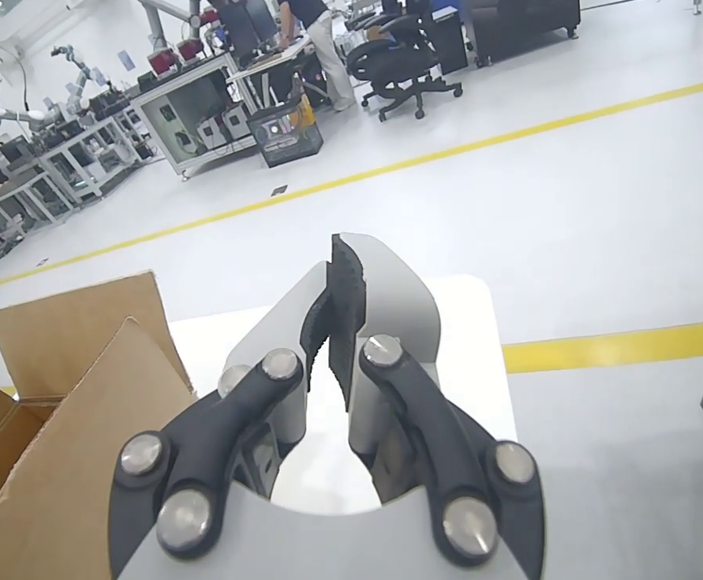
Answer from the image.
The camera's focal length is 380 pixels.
Query: Depth estimate for the spot at pixel (388,538), please. A rough figure will do.
Result: 6 centimetres.
Query: Could you estimate how far the spot at pixel (271,110) is from the camera? A rough figure will do.
Result: 281 centimetres.
Query: I need to know: is the spot at pixel (1,335) nearer the camera than the spot at pixel (622,469) is? (Y/N)
Result: Y.
Query: Need depth of the spot at pixel (147,368) from the camera. A rough figure will do.
Result: 29 centimetres.
Query: Work out how much farther the spot at pixel (73,131) lies from the camera than the spot at pixel (570,42) does. A rough figure will do.
Result: 143 centimetres.
